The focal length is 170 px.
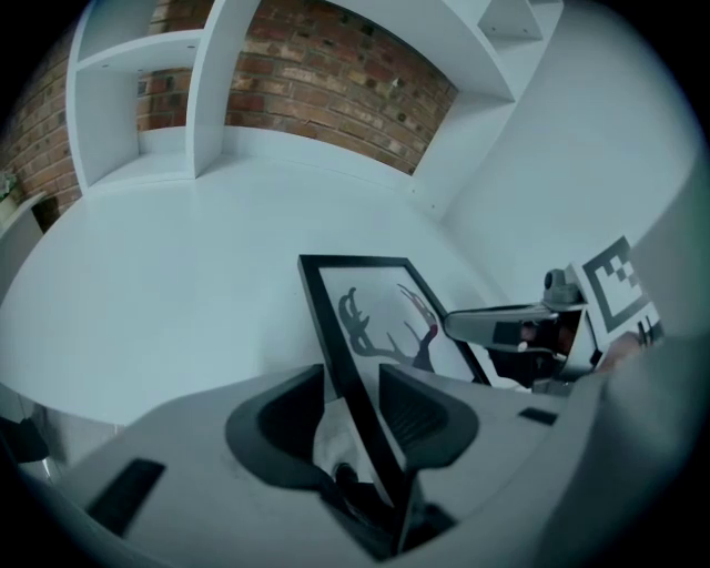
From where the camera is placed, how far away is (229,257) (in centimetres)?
14.0

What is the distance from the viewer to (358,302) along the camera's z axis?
0.15 m

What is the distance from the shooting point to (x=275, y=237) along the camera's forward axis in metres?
0.18

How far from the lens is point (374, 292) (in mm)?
166

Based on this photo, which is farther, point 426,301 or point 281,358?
point 426,301

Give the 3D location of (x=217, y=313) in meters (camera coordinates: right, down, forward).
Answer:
(-0.102, 0.023, 0.105)

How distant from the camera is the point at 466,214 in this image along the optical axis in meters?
0.47

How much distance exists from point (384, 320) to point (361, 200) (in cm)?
32.2

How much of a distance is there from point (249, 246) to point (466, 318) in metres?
0.23

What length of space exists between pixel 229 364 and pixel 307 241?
154mm

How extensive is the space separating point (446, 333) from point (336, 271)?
0.14 meters

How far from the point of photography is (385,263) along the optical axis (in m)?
0.21

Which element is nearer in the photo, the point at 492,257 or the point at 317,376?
the point at 317,376

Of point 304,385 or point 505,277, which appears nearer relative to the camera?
point 304,385

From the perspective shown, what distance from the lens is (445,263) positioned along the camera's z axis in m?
0.32

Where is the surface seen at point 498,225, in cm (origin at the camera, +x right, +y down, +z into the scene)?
(43.1, -17.1, 38.8)

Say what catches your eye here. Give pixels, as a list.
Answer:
- brick wall [323, 83]

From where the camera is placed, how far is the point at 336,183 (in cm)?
40.2
